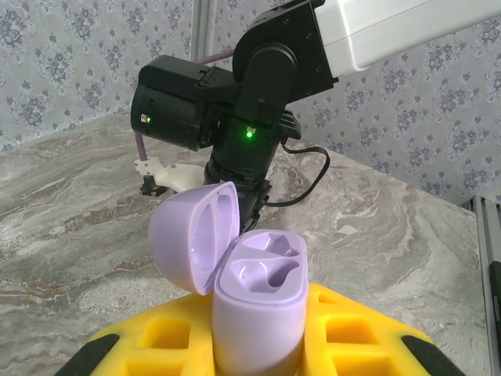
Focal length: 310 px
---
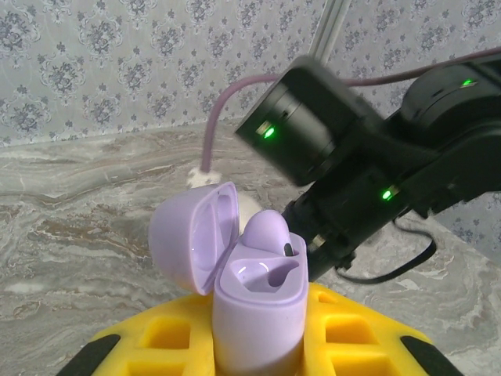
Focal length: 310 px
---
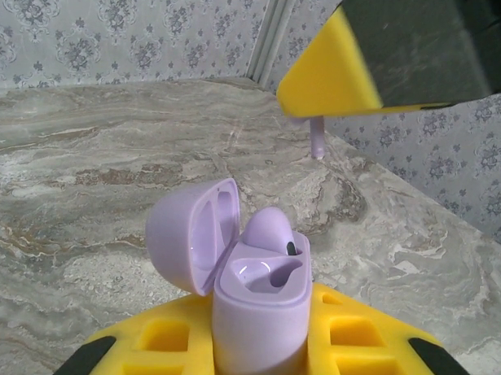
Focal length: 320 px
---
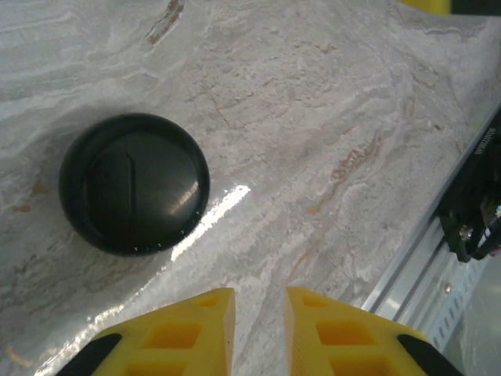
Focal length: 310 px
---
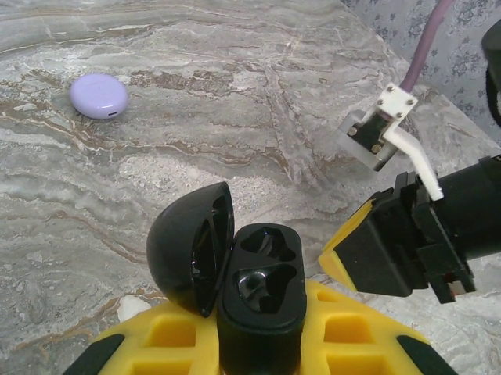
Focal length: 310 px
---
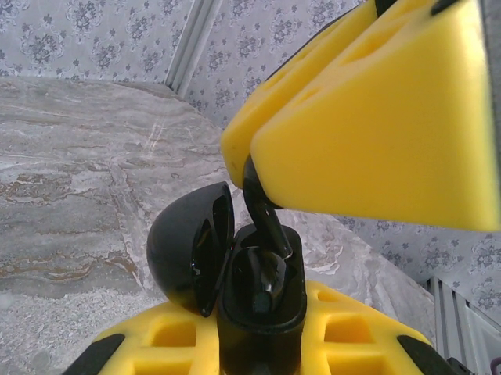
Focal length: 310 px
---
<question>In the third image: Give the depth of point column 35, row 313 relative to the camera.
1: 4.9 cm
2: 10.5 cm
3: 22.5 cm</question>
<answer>3: 22.5 cm</answer>
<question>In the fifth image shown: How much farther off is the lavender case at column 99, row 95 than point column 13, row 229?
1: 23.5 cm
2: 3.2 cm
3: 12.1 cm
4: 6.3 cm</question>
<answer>4: 6.3 cm</answer>
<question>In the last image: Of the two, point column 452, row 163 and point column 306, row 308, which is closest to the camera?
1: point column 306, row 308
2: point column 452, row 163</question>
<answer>2: point column 452, row 163</answer>
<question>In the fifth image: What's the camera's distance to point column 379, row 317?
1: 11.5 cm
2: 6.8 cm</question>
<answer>2: 6.8 cm</answer>
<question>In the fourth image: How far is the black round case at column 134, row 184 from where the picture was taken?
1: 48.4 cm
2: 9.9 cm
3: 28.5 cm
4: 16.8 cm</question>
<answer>2: 9.9 cm</answer>
